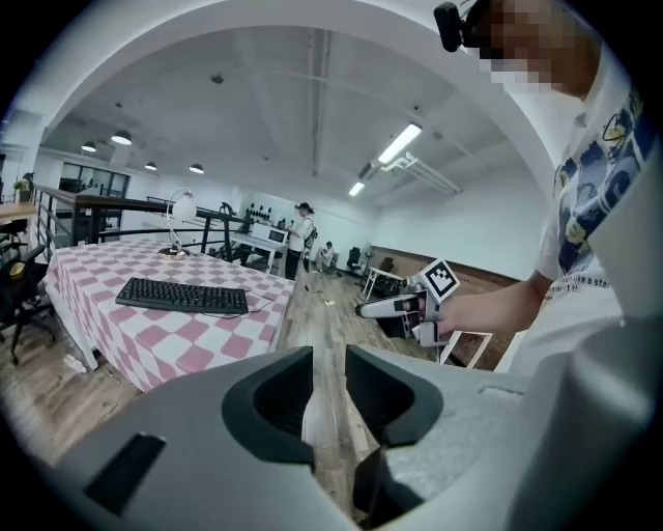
Question: How far are the spot at (445,164) and the spot at (372,297) from each other (m)? Return JSON.
Answer: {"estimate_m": 3.47}

Question: how far is it the spot at (420,255) to the spot at (381,247)
Use m. Return JSON.
Answer: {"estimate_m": 2.03}

Question: depth from camera for the spot at (269,146)
Use m. Return JSON.
Answer: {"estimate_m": 4.50}

